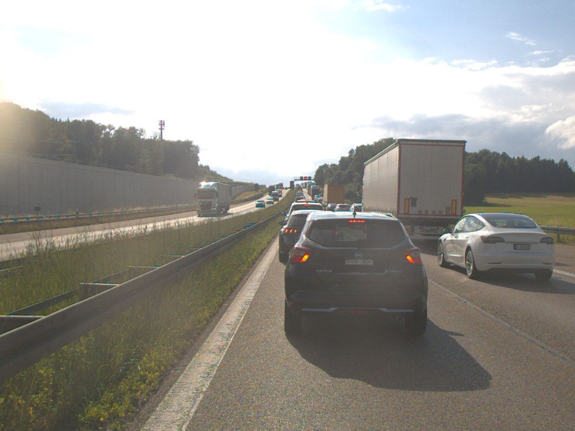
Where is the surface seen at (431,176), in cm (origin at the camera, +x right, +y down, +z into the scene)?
(549, -142, 2489)

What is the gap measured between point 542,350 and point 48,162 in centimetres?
6471

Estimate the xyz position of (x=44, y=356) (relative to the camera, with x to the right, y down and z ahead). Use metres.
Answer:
(-1.70, 0.95, 4.72)

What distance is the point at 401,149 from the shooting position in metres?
24.9

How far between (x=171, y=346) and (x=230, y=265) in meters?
6.52

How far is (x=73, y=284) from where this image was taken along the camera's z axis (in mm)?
7376

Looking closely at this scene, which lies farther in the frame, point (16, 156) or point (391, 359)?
point (16, 156)

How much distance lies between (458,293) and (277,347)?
5.69 meters

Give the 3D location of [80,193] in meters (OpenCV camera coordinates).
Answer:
(-23.27, -2.32, 75.16)

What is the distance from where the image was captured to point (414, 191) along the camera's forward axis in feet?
81.7

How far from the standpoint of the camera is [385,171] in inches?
1159

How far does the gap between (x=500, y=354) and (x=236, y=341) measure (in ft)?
9.65

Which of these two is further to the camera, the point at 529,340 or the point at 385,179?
the point at 385,179

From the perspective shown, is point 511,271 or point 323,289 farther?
point 511,271

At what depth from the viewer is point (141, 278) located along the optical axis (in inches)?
293

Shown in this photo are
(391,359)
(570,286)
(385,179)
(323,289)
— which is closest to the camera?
(391,359)

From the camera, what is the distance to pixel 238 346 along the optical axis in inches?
289

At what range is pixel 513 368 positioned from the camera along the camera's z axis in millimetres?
6324

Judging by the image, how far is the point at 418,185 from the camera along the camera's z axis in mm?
24889

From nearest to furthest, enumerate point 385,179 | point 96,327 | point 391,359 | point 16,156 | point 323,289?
point 96,327
point 391,359
point 323,289
point 385,179
point 16,156

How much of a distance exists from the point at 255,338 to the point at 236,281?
5.23m

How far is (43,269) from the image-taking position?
796cm

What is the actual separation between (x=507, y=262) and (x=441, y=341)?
268 inches
